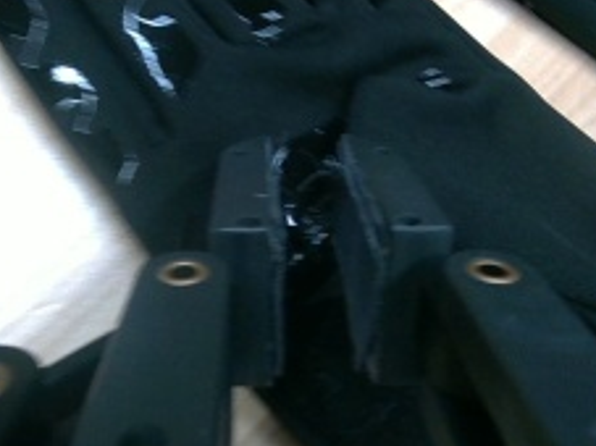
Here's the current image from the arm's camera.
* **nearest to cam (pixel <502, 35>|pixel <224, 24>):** pixel <224, 24>
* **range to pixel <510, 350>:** 62mm
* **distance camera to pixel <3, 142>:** 112mm
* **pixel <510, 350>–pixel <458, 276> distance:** 14mm
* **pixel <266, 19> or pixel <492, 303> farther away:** pixel <266, 19>
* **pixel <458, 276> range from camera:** 74mm
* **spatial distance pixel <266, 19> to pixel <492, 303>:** 86mm
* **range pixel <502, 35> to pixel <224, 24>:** 81mm
